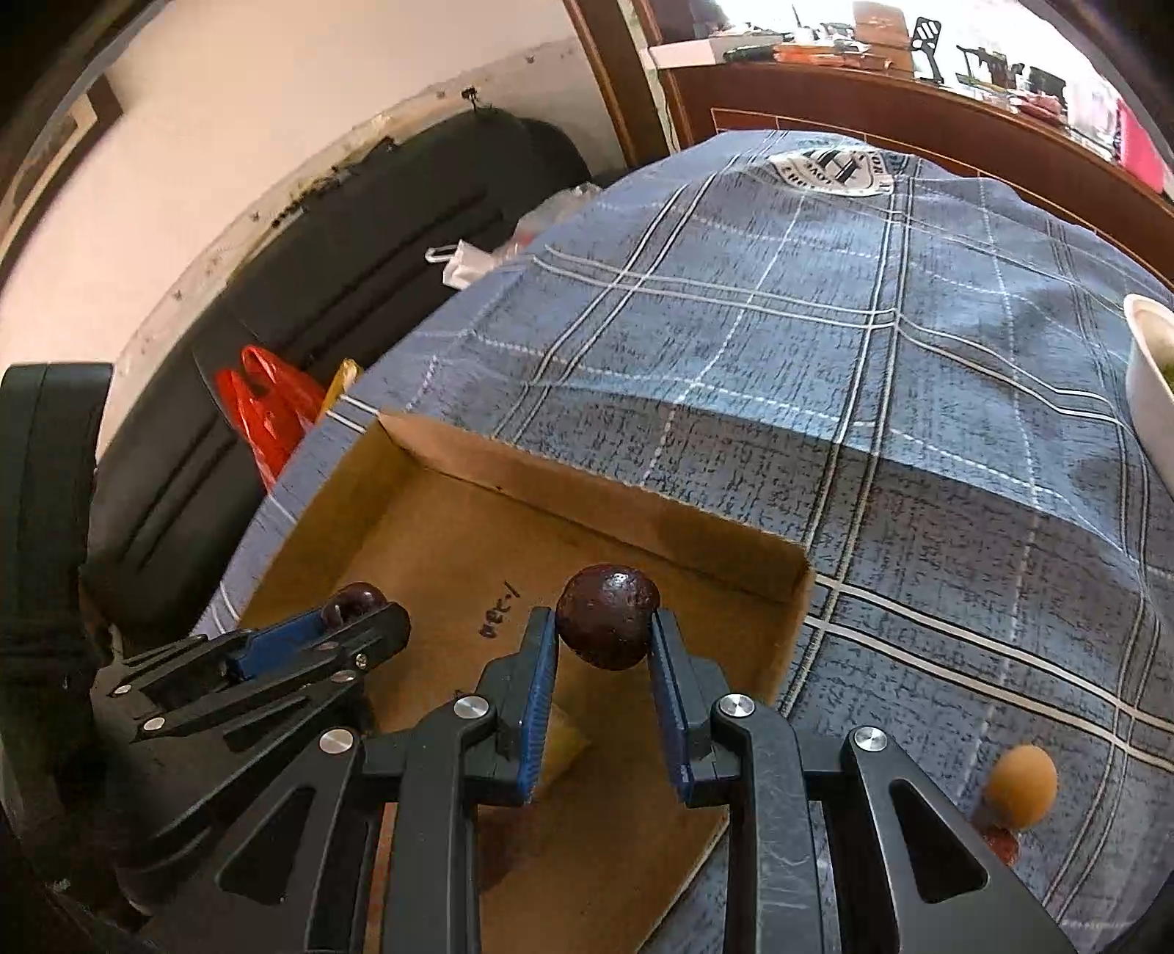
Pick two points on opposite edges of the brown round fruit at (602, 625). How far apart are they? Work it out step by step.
True size ≈ 2.8 cm
Edge pixels: (592, 665), (618, 565)
Size in pixels = √((618 - 592)² + (665 - 565)²) = 103 px
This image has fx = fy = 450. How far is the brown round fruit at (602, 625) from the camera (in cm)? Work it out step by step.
Depth = focal length · true size / size in pixels = 450 · 2.8 / 103 = 12.2 cm
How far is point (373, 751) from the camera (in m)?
0.068
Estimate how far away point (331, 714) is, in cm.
8.0
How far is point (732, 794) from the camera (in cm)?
6.5
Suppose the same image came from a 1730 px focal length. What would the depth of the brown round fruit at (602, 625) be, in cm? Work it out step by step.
Depth = focal length · true size / size in pixels = 1730 · 2.8 / 103 = 47.0 cm
